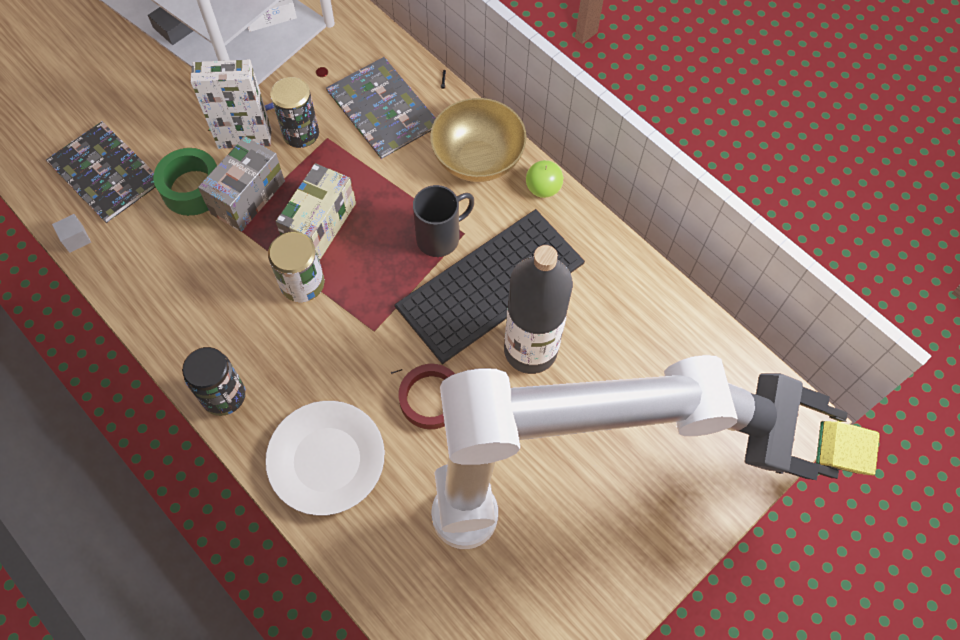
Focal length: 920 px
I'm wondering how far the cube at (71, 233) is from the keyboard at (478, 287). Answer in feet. 2.2 ft.
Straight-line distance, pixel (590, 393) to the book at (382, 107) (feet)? 2.8 ft.
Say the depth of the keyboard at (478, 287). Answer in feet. 5.0 ft.
